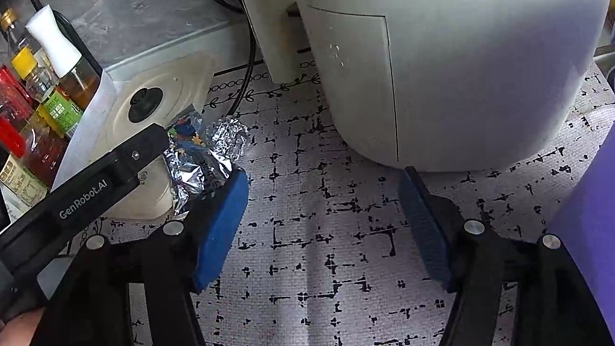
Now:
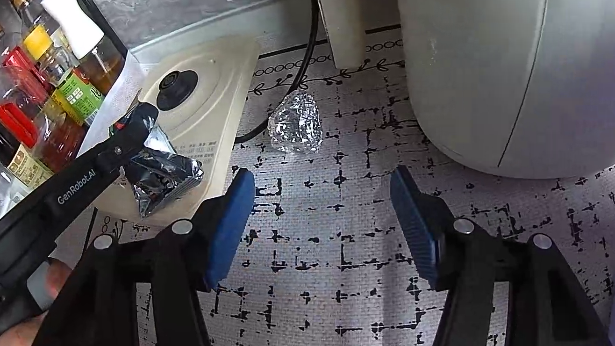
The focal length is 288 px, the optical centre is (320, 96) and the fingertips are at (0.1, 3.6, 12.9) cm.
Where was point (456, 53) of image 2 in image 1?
[339, 71]
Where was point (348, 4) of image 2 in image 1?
[276, 32]
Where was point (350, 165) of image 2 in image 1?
[282, 164]
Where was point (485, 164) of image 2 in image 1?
[389, 160]
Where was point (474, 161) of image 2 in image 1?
[380, 157]
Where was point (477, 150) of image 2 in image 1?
[378, 149]
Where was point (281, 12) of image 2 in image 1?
[231, 35]
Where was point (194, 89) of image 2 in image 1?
[159, 104]
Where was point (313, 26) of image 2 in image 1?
[251, 49]
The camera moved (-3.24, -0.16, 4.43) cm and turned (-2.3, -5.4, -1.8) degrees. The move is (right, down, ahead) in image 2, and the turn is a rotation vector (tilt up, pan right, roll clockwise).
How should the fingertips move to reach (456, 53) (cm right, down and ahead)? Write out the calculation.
Match in image 1: (339, 71)
Lens distortion: too large to triangulate
Depth by eye ≈ 11.2 cm
Right of the camera ≈ 5.8 cm
Down from the camera ≈ -1.9 cm
From the fingertips = (right, down, depth) − fingertips = (5.8, -1.9, 11.2) − (0.1, 3.6, 12.9) = (5.7, -5.5, -1.7) cm
Between the fingers? no
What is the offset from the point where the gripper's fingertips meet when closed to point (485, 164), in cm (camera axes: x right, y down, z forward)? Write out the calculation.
Match in image 1: (389, 160)
Lens distortion: too large to triangulate
Depth by eye ≈ 14.3 cm
Right of the camera ≈ 9.5 cm
Down from the camera ≈ 3.9 cm
From the fingertips = (right, down, depth) − fingertips = (9.5, 3.9, 14.3) − (0.1, 3.6, 12.9) = (9.4, 0.3, 1.4) cm
Between the fingers? no
